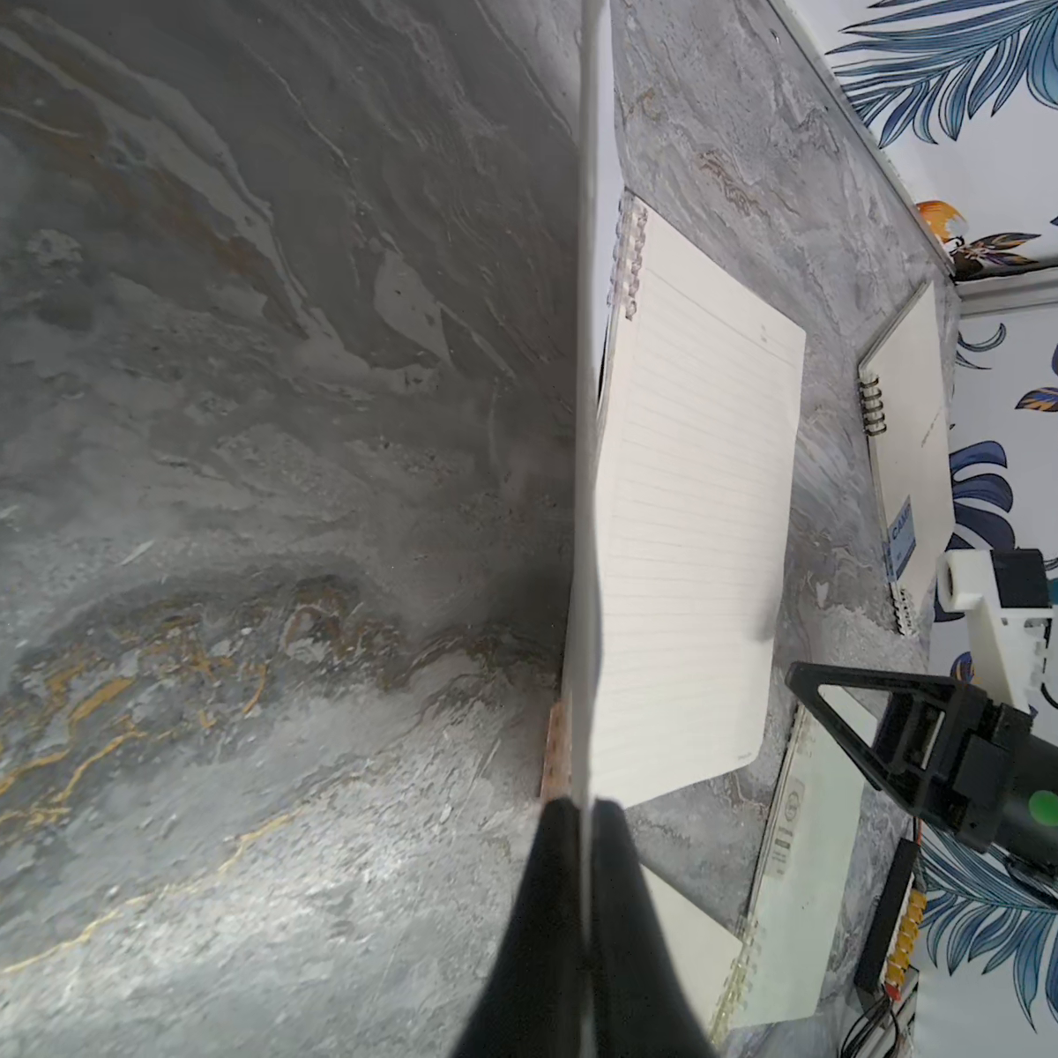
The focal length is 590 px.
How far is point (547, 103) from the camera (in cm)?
23.1
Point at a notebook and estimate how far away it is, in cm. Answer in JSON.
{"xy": [903, 398], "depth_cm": 52.3}
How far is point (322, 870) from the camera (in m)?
0.18
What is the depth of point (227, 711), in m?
0.16
